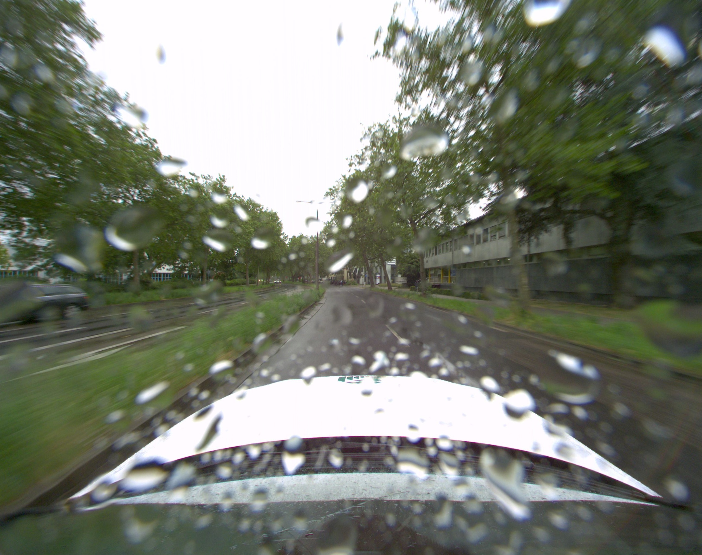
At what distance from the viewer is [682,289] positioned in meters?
12.7

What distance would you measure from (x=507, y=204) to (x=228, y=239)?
2962 cm

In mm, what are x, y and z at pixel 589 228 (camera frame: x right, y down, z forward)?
(15039, -2985, 16917)

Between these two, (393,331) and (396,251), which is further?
(396,251)

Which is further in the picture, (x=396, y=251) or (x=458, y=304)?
(x=396, y=251)

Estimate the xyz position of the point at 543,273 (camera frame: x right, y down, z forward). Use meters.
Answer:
(15.26, -0.22, 21.35)

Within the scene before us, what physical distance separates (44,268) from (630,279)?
52.8 m

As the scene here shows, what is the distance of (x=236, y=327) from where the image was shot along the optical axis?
18.4 feet

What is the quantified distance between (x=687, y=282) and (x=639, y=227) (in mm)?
5700

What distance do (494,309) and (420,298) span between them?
771 cm

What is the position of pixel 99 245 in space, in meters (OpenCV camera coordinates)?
(-20.66, -2.38, 21.18)

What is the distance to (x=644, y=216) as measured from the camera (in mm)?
10590

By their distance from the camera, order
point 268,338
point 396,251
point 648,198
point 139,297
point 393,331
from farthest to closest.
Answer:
point 396,251 > point 139,297 > point 648,198 > point 393,331 > point 268,338

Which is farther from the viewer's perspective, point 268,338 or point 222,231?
point 222,231

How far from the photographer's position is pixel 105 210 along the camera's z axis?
1872 cm

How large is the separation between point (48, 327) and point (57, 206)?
9550 mm

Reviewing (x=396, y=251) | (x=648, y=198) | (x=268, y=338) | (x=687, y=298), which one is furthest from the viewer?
(x=396, y=251)

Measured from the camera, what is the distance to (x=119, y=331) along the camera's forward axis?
8128 millimetres

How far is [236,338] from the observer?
5.39 m

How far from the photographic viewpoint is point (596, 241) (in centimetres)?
1646

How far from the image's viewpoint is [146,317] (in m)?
11.3

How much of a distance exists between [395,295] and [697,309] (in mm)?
18178

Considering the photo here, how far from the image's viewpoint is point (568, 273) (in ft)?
62.3
